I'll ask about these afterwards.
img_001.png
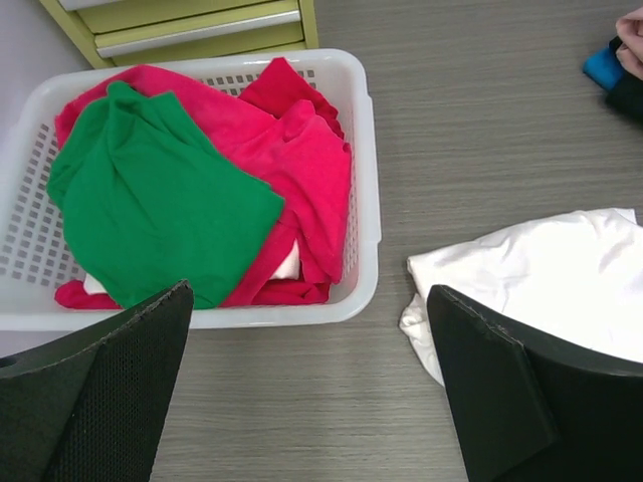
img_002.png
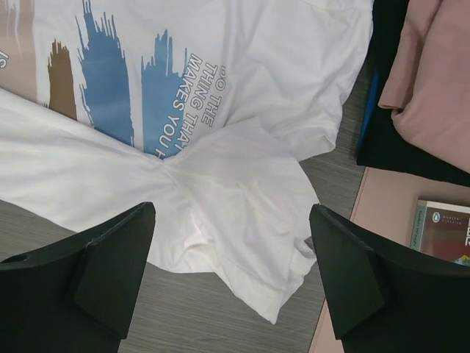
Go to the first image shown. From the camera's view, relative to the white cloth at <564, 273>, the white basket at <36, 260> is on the left.
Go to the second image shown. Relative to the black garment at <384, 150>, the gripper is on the left.
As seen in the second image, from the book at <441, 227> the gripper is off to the left.
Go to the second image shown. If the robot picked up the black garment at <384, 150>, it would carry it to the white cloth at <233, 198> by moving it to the left in the frame.
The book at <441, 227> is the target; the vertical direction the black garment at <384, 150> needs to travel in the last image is down.
